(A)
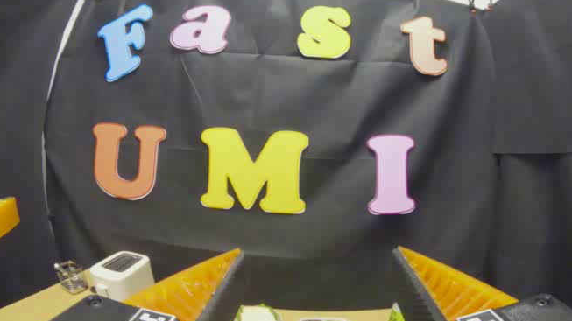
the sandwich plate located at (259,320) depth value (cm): 68.6
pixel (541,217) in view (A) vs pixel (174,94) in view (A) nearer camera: pixel (541,217) in view (A)
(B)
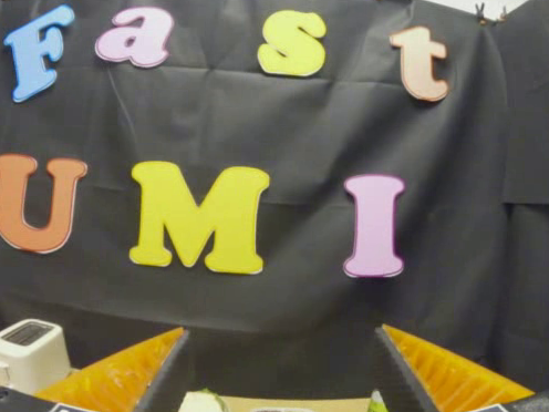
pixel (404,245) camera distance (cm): 95.3
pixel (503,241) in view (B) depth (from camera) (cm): 96.1
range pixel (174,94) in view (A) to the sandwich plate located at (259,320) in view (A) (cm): 89.8
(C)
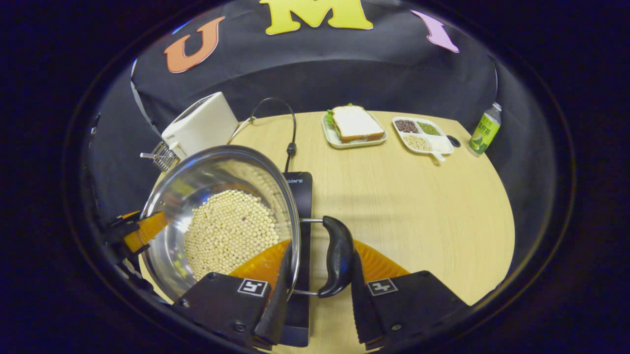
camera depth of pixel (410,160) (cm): 31.6
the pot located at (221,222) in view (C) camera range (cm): 20.3
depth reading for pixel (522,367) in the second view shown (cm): 75.3
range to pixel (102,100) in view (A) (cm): 88.0
